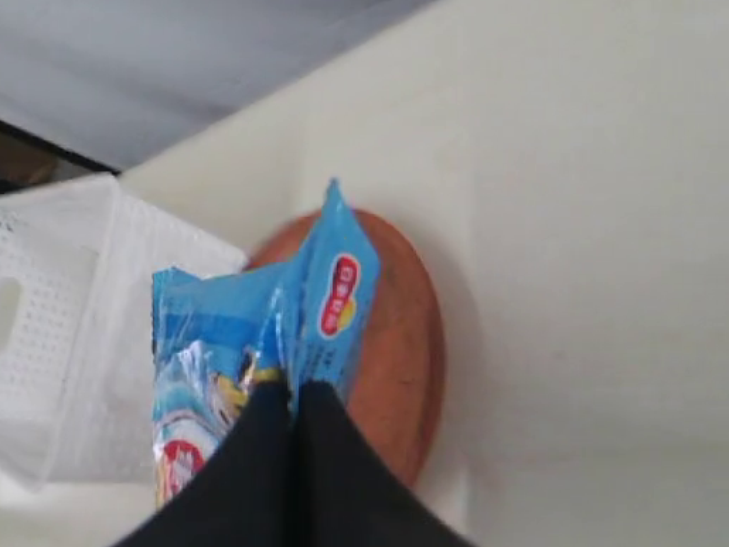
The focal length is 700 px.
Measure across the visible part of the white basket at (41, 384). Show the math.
Real span: about 14.1 cm
Edges: (9, 474), (129, 195)
Apparent span = sqrt((129 - 9)^2 + (474 - 195)^2) = 304 px
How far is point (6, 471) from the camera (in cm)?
32.9
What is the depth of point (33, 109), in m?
1.145
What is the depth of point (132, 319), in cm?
33.4
